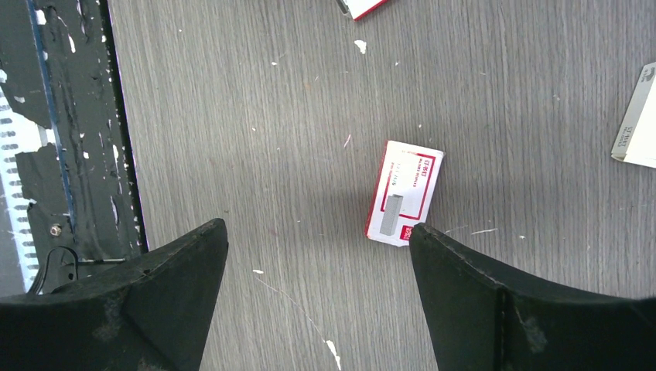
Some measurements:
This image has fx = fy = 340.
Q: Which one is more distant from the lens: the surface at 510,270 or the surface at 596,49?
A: surface at 596,49
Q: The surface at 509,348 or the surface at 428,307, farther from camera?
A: surface at 428,307
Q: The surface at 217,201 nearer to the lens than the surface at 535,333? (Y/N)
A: N.
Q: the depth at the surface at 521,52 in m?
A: 0.211
